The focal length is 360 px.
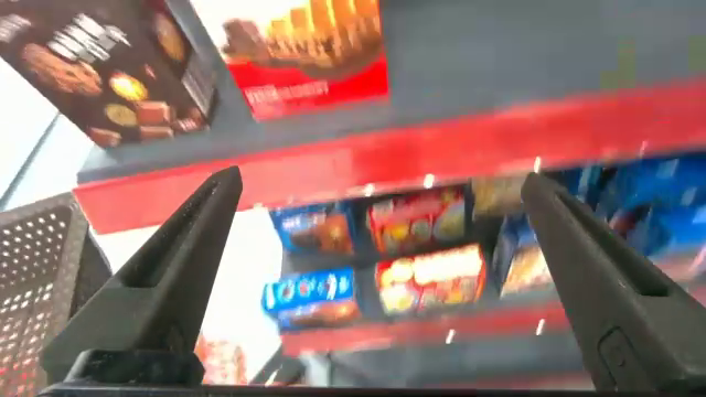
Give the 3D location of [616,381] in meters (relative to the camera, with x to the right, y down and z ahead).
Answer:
(0.058, 0.039, 0.078)

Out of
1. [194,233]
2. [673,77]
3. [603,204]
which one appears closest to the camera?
[194,233]

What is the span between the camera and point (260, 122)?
246 millimetres

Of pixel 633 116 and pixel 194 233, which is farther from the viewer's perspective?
pixel 633 116

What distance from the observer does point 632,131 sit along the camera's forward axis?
221mm

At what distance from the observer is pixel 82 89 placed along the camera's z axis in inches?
8.72

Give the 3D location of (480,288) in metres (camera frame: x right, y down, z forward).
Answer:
(0.185, 0.124, 0.519)

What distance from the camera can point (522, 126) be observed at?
0.218m

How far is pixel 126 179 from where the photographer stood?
243 millimetres

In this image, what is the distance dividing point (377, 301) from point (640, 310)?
0.503m

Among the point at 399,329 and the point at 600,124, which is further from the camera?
the point at 399,329

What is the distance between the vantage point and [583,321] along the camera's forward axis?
9.1 centimetres

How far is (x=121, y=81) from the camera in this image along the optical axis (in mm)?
219

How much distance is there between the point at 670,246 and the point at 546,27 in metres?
0.345

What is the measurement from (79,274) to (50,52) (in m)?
0.166

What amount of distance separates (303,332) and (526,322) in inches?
13.10

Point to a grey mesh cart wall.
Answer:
[32,265]

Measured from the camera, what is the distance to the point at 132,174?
0.797 feet
